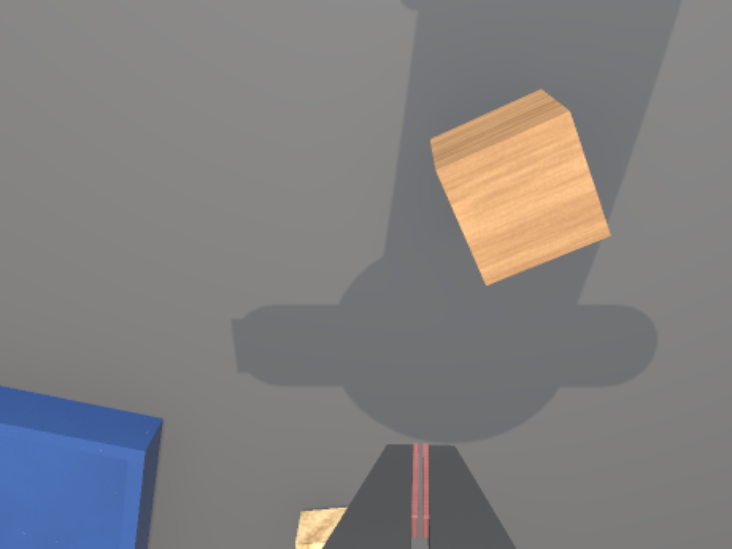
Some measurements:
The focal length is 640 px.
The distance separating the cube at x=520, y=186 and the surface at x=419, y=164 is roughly 4.3 cm.
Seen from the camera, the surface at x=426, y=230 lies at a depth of 20.7 cm.
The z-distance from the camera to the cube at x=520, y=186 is 16.3 cm.
